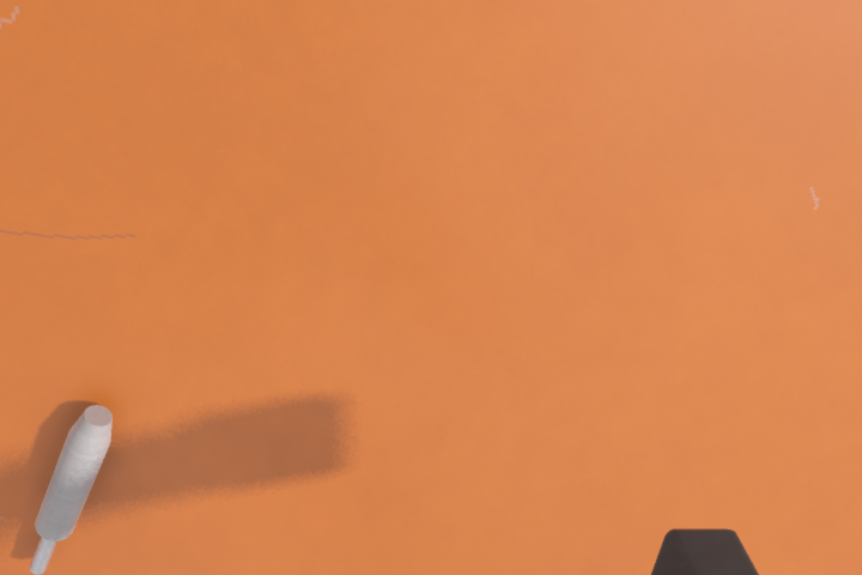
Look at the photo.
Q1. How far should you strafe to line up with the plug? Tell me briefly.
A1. 50 mm left or so.

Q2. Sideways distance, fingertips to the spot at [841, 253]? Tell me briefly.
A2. Roughly 99 mm right for the spot at [841, 253].

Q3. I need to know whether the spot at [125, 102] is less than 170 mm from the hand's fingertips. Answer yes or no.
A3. yes

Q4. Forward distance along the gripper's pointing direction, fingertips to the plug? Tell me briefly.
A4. 36 mm or so.

